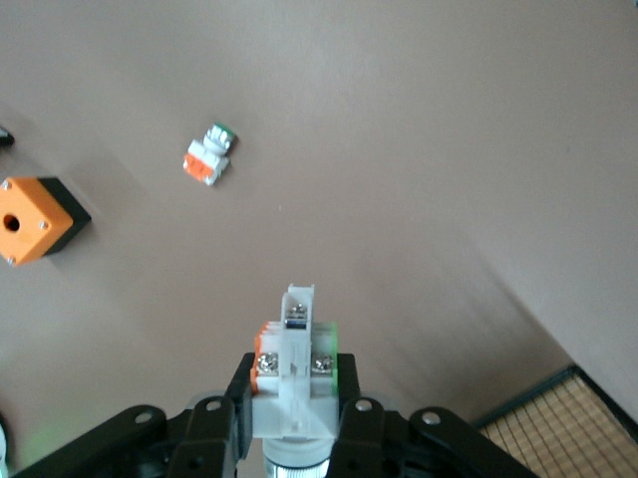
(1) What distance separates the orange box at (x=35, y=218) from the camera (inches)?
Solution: 16.7
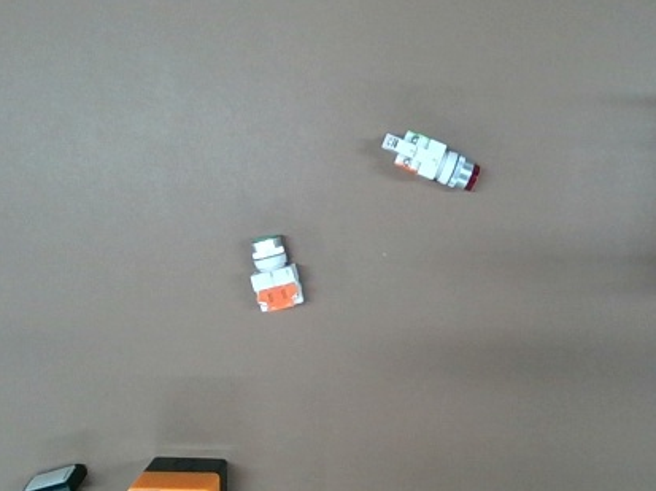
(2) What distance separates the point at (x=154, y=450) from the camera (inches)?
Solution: 22.9
